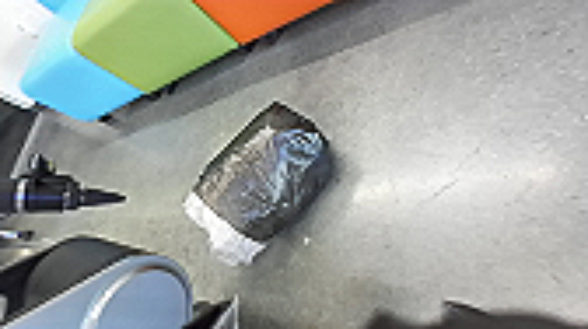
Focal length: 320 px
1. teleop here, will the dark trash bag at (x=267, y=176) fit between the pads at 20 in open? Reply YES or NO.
YES
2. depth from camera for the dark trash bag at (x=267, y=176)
73.3 cm
